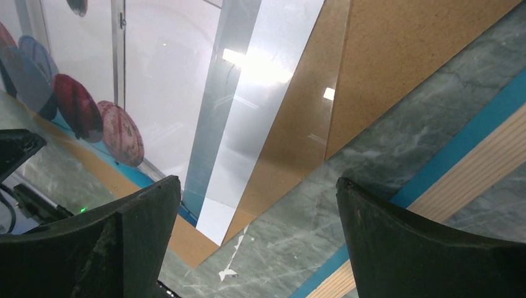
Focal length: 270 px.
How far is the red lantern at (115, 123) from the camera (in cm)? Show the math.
Actual span ≈ 5.8 cm
Endpoints: (106, 101), (132, 166)
Span in pixels = √((132 − 106)² + (166 − 101)²) = 70 px
Depth = focal length × actual span / span in pixels = 270 × 5.8 / 70 = 22.4 cm
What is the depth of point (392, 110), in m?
0.121
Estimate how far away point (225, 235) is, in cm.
21.8
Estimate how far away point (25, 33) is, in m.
0.213
